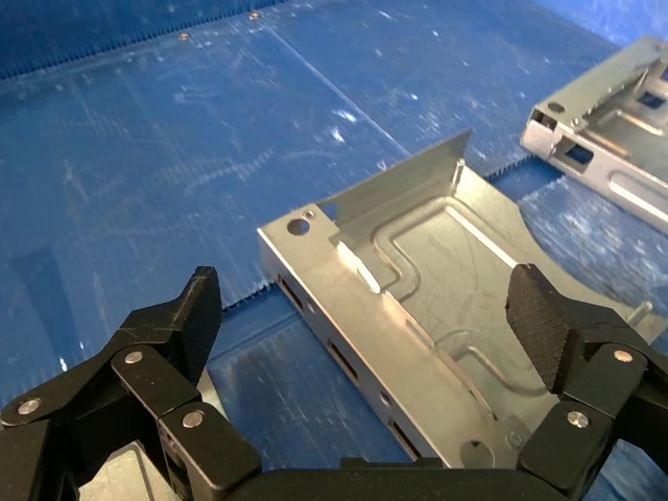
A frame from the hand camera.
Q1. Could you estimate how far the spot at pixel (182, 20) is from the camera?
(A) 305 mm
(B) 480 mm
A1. A

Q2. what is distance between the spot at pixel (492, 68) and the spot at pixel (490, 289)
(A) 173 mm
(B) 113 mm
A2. A

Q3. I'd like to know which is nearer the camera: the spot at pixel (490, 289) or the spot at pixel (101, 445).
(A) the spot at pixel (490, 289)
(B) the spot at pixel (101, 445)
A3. B

